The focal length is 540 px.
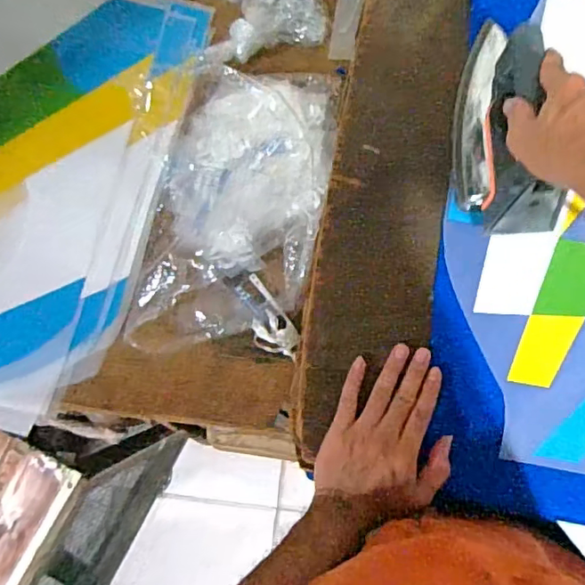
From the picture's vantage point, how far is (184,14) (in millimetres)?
630

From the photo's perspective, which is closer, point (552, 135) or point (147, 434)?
point (552, 135)

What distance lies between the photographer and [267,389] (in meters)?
0.576

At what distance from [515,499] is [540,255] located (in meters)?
0.242

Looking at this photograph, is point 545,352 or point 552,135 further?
point 545,352

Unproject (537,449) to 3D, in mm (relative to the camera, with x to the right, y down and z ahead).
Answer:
(238, 152, 507)

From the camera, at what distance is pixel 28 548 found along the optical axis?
0.791m

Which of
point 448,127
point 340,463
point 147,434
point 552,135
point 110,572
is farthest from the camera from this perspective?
point 110,572

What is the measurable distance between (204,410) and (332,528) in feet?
0.619

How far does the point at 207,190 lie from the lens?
597mm

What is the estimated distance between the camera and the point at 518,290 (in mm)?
526

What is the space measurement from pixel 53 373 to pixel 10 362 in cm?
4.5

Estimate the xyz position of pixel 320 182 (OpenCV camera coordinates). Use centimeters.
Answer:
(3.1, -12.0, 58.5)

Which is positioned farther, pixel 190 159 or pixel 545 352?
pixel 190 159

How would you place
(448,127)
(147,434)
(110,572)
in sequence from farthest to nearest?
1. (110,572)
2. (147,434)
3. (448,127)

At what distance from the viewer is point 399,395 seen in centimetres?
50.9

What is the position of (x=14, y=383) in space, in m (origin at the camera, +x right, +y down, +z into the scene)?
(-0.284, 0.093, 0.581)

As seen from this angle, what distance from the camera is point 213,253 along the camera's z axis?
23.23 inches

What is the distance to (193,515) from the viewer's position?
143.3 centimetres

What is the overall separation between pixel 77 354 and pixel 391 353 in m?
0.329

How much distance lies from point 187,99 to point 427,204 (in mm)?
284

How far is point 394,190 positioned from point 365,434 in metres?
0.243

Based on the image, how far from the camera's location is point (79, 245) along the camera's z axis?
0.604m
